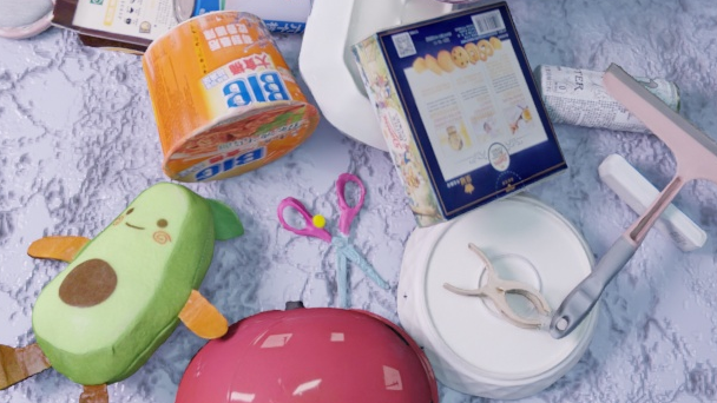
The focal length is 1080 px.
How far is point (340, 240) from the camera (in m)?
1.040
